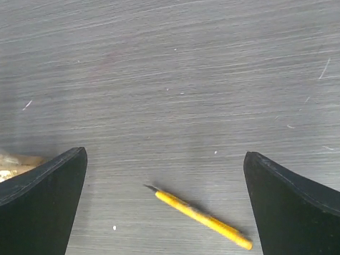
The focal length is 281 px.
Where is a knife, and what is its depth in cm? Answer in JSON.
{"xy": [203, 219], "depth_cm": 35.1}
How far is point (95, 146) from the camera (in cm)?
40.8
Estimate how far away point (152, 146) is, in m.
0.384
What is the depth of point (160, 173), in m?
0.376
